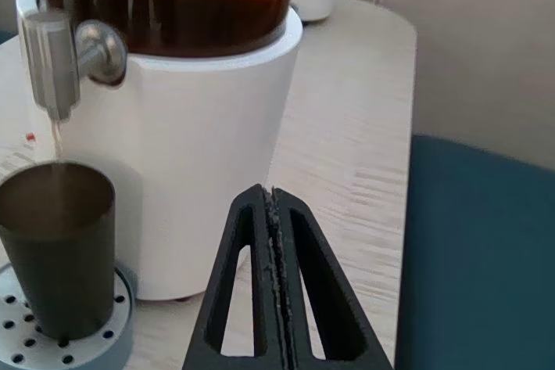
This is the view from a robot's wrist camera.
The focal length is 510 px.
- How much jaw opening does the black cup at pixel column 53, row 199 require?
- Approx. 65 mm
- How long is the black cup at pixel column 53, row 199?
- Approx. 125 mm
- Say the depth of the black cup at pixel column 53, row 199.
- Approx. 337 mm
